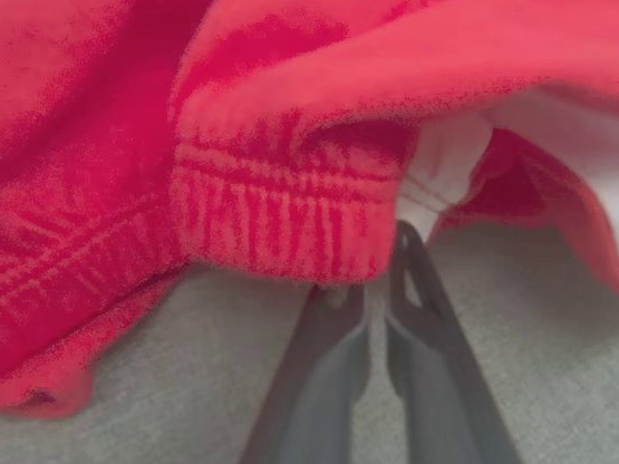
Which of these two is further from the camera: the surface at <249, 389>, the surface at <524, 11>? surface at <249, 389>
Which object, the surface at <518, 374> or the surface at <359, 141>, has more distance to the camera? surface at <518, 374>
Give the depth of the surface at <593, 163> relative to the camera. Report lengths in m. Number only. 0.105
The surface at <418, 5> — depth, in m? Number only. 0.102
Is the camera more than 0.2 meters away from the surface at <218, 90>? Return a boolean. false
Distance from the surface at <359, 141> to the surface at <593, 163>, in m? Number only. 0.053
